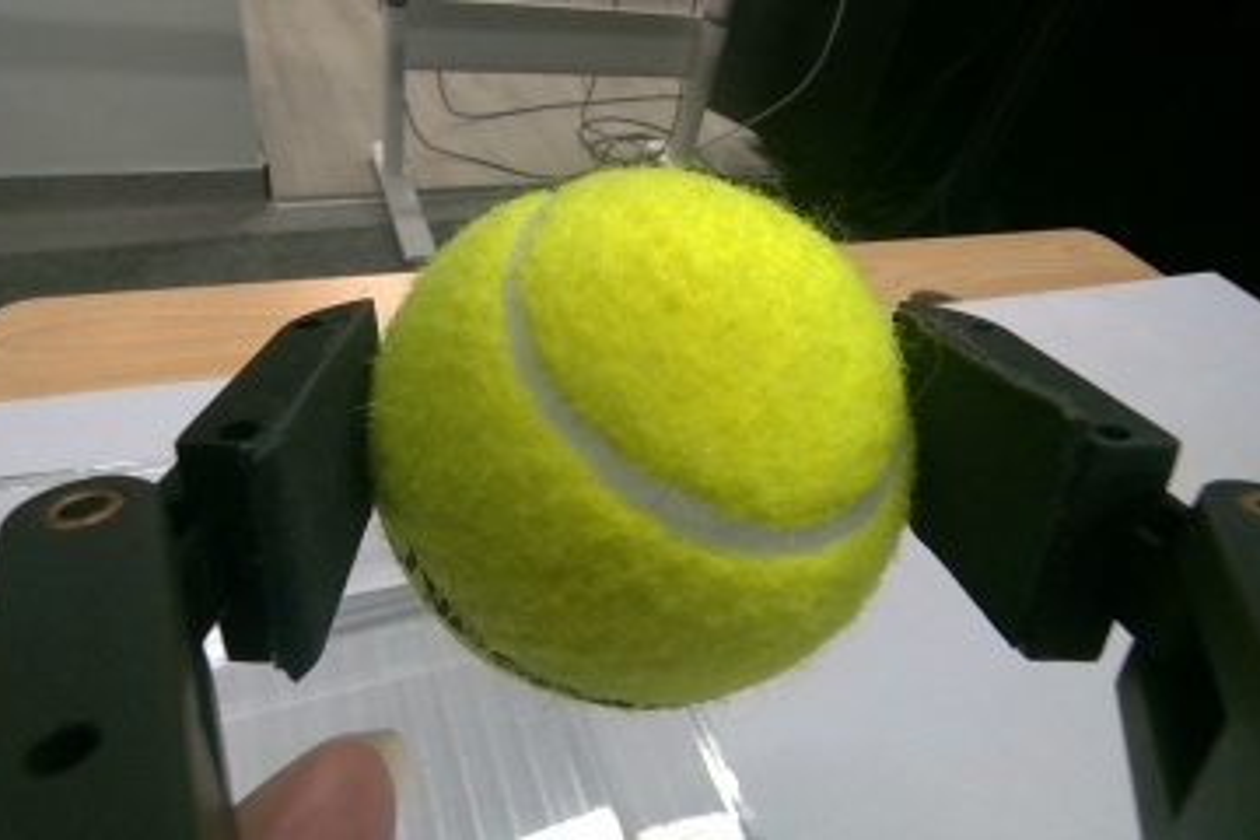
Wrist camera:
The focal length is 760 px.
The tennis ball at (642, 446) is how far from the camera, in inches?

It's about 2.5 in away.

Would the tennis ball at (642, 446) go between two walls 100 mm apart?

yes

